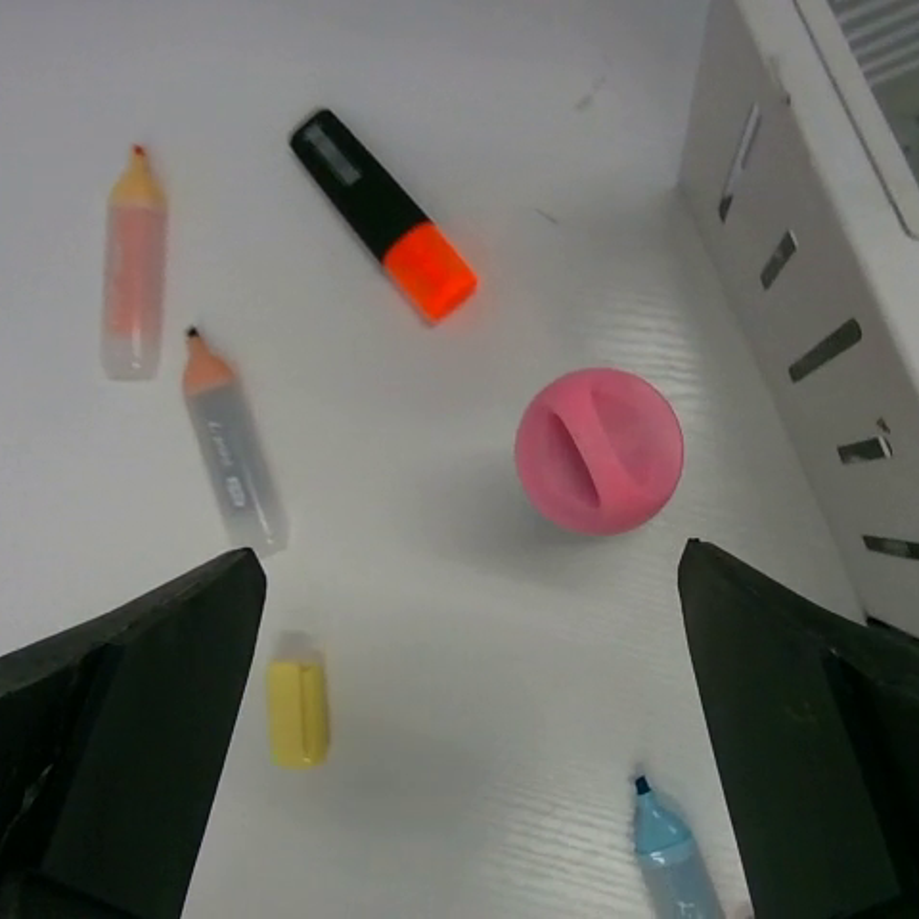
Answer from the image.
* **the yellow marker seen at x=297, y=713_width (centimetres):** 2.2
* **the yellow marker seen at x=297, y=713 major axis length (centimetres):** 5.2
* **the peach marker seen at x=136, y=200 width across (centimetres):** 2.5
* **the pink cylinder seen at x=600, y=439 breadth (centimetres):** 4.1
